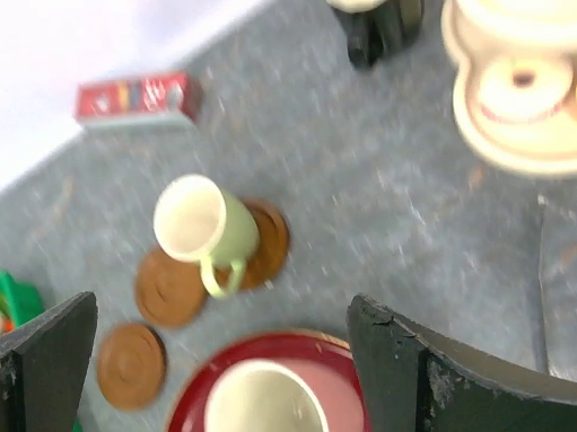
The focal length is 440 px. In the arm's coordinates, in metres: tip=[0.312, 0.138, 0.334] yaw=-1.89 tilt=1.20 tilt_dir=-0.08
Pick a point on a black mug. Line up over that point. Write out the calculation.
Black mug: pixel (379, 31)
Spot straight below the gripper: (394, 343)
Offset right in the picture ≈ 0.028 m (measured parallel to the ground, though from here the point appears left of the landing spot)
Offset up in the picture ≈ 0.284 m
Picture right, in the arm's axes = (cos(yaw), sin(yaw)) = (cos(-1.89), sin(-1.89)) = (-0.314, -0.949)
Picture up, in the arm's axes = (-sin(yaw), cos(yaw)) = (0.949, -0.314)
Move = offset right * picture right + offset up * picture up = 0.028 * (-0.314, -0.949) + 0.284 * (0.949, -0.314) = (0.261, -0.116) m
New position = tip + move = (0.312, 0.138) + (0.261, -0.116) = (0.573, 0.022) m
Length of the move = sqrt(0.261^2 + (-0.116)^2) = 0.286 m
Lined up before moving (within 0.02 m)? 0.286 >= 0.02, so no
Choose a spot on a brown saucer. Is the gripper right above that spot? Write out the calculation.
Brown saucer: pixel (131, 359)
Spot straight below the gripper: (394, 343)
Offset right in the picture ≈ -0.318 m
Offset up in the picture ≈ -0.010 m
Picture right, in the arm's axes = (cos(yaw), sin(yaw)) = (cos(-1.89), sin(-1.89)) = (-0.314, -0.949)
Picture up, in the arm's axes = (-sin(yaw), cos(yaw)) = (0.949, -0.314)
Move = offset right * picture right + offset up * picture up = -0.318 * (-0.314, -0.949) + (-0.010) * (0.949, -0.314) = (0.090, 0.305) m
New position = tip + move = (0.312, 0.138) + (0.090, 0.305) = (0.402, 0.443) m
Length of the move = sqrt(0.090^2 + 0.305^2) = 0.318 m
Lined up (within 0.02 m)? 0.318 >= 0.02, so no
